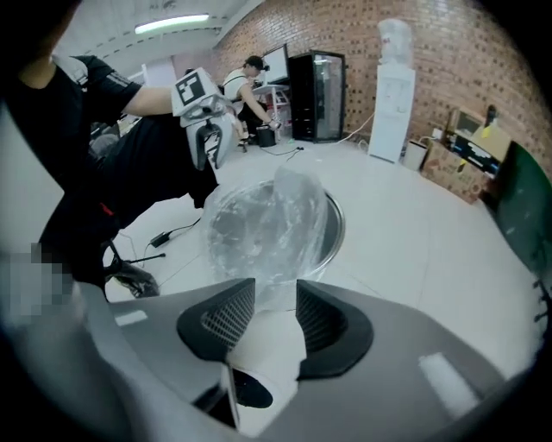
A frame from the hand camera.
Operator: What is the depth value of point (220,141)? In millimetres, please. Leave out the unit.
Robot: 232
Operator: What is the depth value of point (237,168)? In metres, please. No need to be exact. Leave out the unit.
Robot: 1.16
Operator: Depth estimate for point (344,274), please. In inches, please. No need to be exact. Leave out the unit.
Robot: 16
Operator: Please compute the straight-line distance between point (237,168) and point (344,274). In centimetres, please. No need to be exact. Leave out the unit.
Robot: 117
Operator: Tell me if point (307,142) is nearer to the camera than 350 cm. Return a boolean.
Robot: true
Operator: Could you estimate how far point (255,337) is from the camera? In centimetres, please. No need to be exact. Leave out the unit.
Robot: 31
